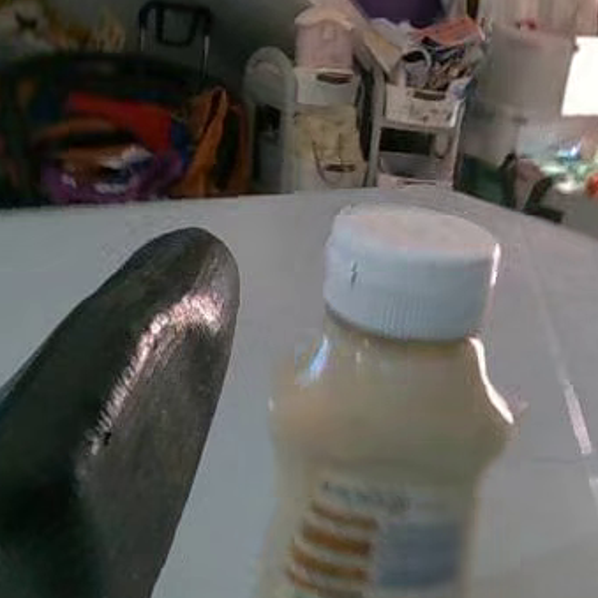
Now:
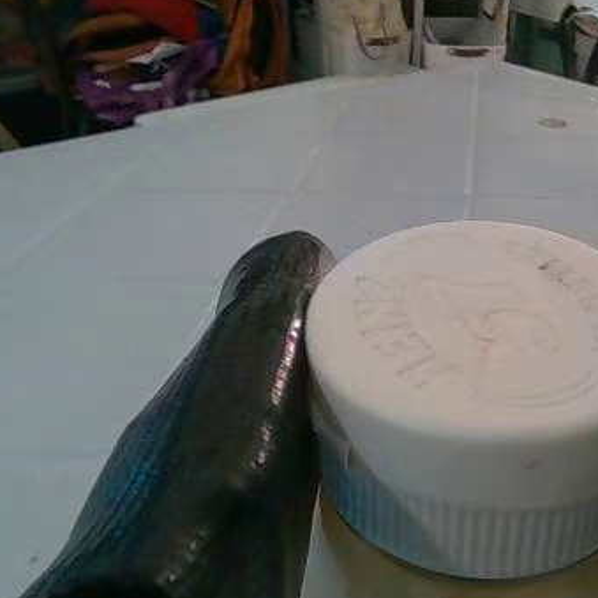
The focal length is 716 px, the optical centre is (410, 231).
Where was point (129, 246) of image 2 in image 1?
hidden
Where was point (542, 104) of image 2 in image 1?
[473, 222]
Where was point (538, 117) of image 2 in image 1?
hidden
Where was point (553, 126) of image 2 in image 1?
hidden
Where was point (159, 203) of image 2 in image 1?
hidden
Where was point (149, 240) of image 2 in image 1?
hidden
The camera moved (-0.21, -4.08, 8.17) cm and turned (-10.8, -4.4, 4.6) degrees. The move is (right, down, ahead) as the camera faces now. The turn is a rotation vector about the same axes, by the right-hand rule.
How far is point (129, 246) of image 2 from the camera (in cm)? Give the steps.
Match in image 1: hidden, so can't triangulate
Depth by eye ≈ 36.6 cm
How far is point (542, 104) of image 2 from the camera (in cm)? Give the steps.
Match in image 1: (473, 222)
Lens distortion: small
Corrected for the turn = (473, 222) rotated by (10.8, 4.4, -4.6) degrees = (524, 77)
Shift in y = 77 − 104 = -27 px
Pixels from centre = 77 − 231 = -154 px
Depth = (focal length × move down − pixels from centre × move ahead) / shift = (716 × (-4.08) − (-154) × 8.17) / (-27) = (-2921.28 − (-1258.18)) / (-27) = -1663.1 / (-27) = 61.6 cm
